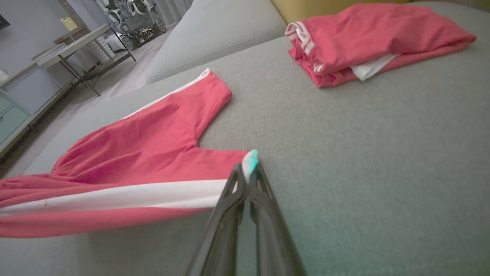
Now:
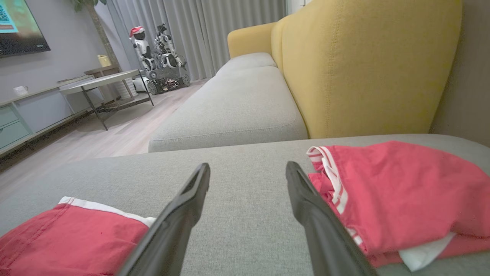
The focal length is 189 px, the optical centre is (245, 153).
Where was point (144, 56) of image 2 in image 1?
[108, 8]
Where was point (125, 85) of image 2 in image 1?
[100, 47]
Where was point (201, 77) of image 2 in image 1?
[176, 19]
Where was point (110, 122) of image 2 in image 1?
[100, 88]
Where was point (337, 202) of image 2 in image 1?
[305, 47]
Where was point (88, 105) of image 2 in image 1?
[72, 76]
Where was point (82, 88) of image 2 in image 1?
[59, 57]
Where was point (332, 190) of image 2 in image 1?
[305, 50]
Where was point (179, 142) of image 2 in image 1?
[173, 72]
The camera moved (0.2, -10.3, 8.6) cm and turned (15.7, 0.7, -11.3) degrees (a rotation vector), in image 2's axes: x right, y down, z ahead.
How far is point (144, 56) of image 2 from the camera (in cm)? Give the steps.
Same point in image 1: (108, 8)
Lens distortion: too large to triangulate
Estimated depth ≈ 316.3 cm
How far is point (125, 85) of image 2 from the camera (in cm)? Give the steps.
Same point in image 1: (100, 47)
Lens distortion: small
Corrected for the turn = (100, 47) rotated by (-15.7, -0.7, 11.3) degrees = (130, 84)
Shift in x = 130 − 125 = 5 px, too small to triangulate
Estimated depth ≈ 290.7 cm
